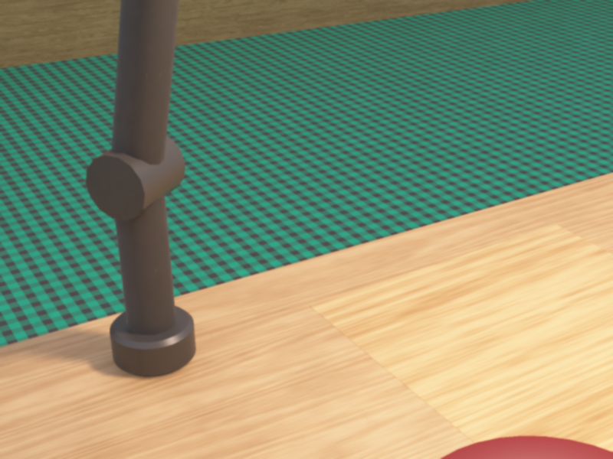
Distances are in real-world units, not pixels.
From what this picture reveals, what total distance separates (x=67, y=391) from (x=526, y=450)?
1.240 feet

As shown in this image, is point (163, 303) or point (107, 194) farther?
point (163, 303)

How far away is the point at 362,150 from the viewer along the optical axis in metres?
2.970

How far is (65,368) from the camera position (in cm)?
88.7

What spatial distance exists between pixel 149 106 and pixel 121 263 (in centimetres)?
14.7

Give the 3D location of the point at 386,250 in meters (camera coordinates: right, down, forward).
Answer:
(0.084, 0.022, 1.071)

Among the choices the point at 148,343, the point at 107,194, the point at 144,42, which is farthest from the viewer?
the point at 148,343

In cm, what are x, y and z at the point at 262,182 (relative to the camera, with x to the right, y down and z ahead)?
(-12.0, -12.8, 277.7)

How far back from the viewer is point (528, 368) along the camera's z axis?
34.36 inches

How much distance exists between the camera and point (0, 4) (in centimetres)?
365.5

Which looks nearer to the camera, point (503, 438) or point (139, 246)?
point (503, 438)

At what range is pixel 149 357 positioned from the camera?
0.859 m

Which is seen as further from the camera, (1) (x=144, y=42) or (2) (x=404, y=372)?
(2) (x=404, y=372)

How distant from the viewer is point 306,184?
2758 mm

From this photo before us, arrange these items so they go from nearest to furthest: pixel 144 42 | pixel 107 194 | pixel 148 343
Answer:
pixel 144 42 → pixel 107 194 → pixel 148 343

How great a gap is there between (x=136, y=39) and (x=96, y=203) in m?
0.144

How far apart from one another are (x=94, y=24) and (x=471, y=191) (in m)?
1.787

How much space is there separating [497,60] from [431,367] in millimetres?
2999

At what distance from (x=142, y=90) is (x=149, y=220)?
0.114 metres

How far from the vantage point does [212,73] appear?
364.9cm

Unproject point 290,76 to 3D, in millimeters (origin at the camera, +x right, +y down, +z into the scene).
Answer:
(-58, -539, 3593)

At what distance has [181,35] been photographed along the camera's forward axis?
3955 mm

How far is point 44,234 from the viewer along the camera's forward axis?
2519 mm
